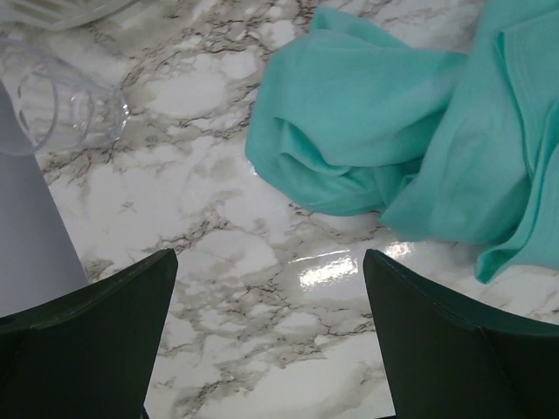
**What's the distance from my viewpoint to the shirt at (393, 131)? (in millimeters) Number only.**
223

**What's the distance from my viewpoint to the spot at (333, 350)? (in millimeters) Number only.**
322

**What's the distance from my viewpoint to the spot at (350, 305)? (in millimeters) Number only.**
311

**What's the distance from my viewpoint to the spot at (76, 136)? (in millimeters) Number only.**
275

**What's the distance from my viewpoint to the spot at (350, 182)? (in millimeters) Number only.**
273

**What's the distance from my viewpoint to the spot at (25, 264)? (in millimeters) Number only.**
355

